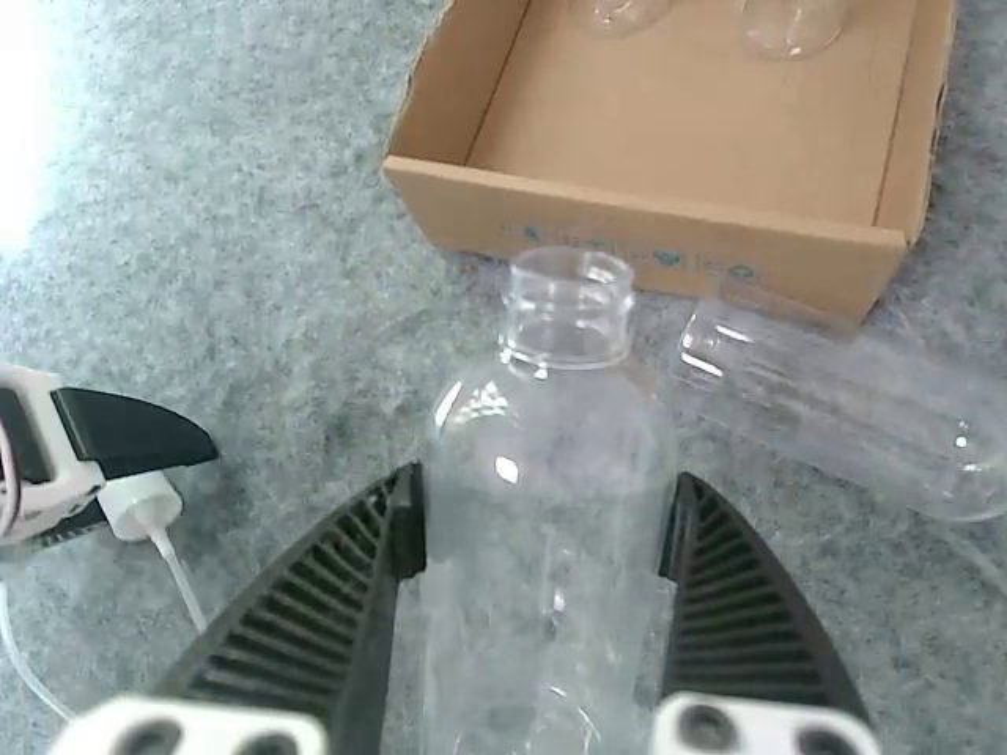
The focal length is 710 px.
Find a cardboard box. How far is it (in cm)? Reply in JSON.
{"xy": [683, 156], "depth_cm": 26.6}
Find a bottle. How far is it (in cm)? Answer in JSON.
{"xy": [551, 463], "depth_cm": 11.9}
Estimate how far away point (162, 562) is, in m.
0.256
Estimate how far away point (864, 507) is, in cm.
21.4
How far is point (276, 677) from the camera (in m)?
0.084
